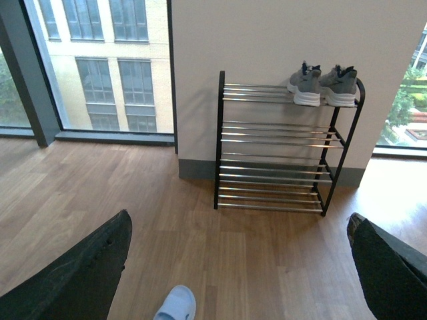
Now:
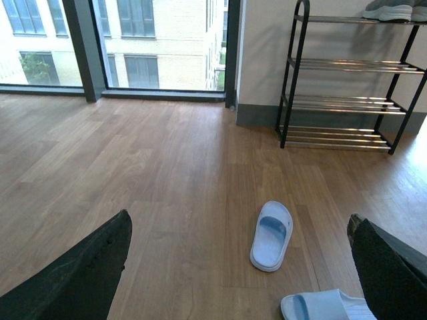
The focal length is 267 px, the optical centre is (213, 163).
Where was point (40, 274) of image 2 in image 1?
on the gripper
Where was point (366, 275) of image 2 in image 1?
on the gripper
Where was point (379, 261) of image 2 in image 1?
on the gripper
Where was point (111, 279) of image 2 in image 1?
on the gripper
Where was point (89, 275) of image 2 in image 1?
on the gripper
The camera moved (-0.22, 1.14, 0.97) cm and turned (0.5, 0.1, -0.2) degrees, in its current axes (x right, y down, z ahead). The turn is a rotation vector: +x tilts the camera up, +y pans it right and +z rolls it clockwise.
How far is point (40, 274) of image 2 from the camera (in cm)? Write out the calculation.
In image 1: it moves with the camera, so can't triangulate
Estimated depth ≈ 6.8 cm
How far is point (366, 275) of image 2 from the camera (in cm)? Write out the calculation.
In image 1: it moves with the camera, so can't triangulate
Estimated depth ≈ 8.7 cm
